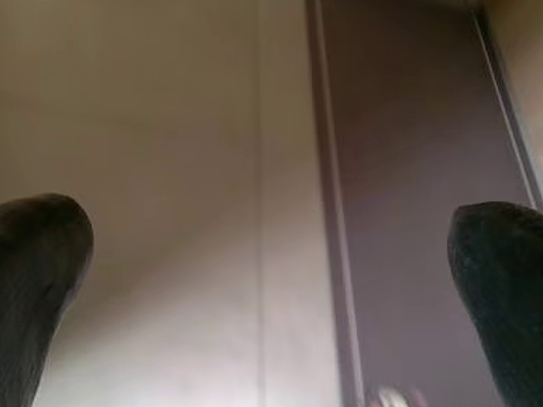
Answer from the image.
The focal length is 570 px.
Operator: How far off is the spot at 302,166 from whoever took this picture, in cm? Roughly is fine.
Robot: 95
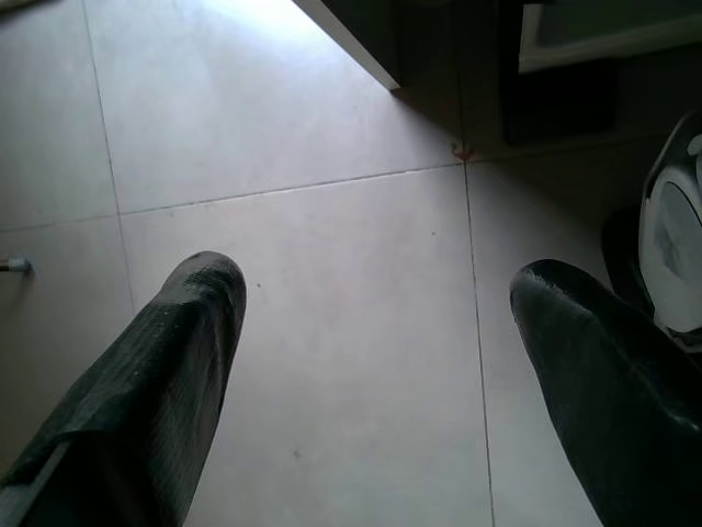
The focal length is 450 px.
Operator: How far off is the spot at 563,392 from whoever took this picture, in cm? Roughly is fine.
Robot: 8
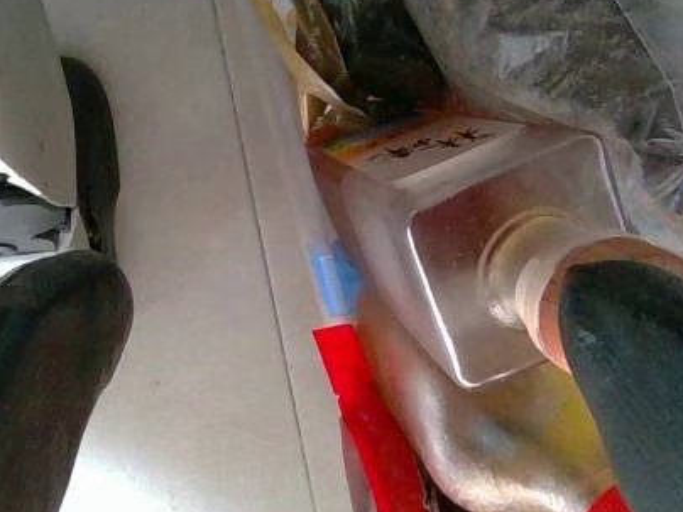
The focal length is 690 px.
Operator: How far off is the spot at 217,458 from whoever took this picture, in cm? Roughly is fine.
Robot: 60
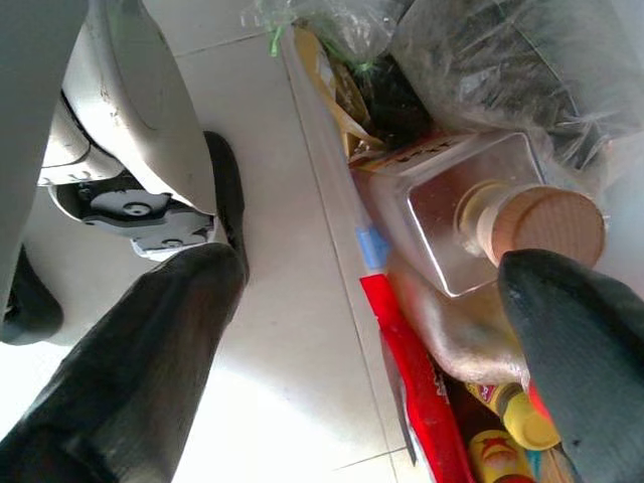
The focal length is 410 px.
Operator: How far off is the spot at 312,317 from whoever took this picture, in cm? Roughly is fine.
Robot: 58
